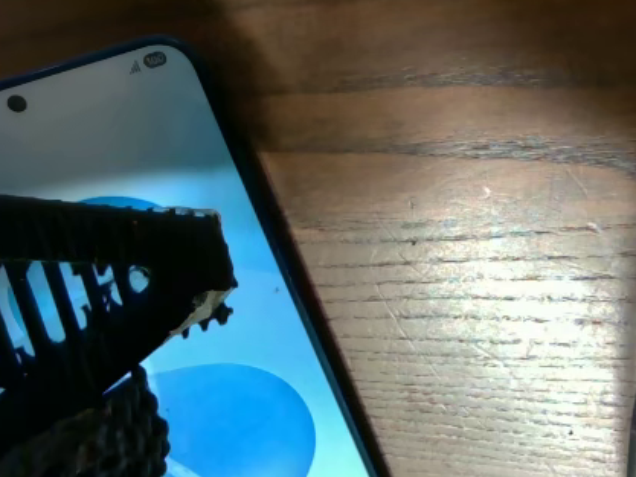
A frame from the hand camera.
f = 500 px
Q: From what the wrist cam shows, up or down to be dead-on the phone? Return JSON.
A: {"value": "up"}
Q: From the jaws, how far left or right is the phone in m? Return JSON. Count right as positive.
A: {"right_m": -0.077}
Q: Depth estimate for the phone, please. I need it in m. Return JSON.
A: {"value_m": 0.129}
